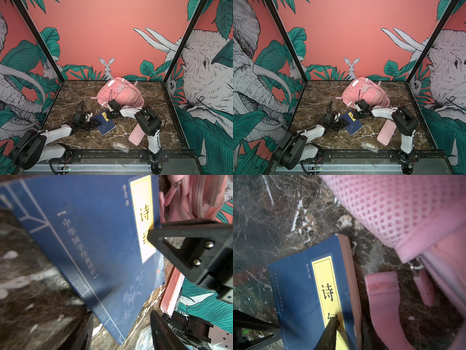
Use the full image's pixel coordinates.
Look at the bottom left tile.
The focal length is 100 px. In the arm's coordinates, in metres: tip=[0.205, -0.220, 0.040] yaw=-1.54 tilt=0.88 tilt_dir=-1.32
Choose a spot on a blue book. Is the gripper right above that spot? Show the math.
Blue book: pixel (90, 243)
Going straight down, the gripper lands at: (106, 306)
Gap right in the image ~ -0.014 m
Gap up in the image ~ 0.065 m
Image right, in the arm's axes = (cos(yaw), sin(yaw)) = (cos(-1.54), sin(-1.54)) = (0.031, -1.000)
Image up, in the arm's axes = (-sin(yaw), cos(yaw)) = (1.000, 0.031)
Move = gap right * image right + gap up * image up = -0.014 * (0.031, -1.000) + 0.065 * (1.000, 0.031) = (0.065, 0.016) m
Target = tip + move = (0.205, -0.220) + (0.065, 0.016) = (0.270, -0.204) m
Length of the move = sqrt(0.065**2 + 0.016**2) = 0.067 m
Lined up (within 0.02 m)? 0.067 >= 0.02, so no
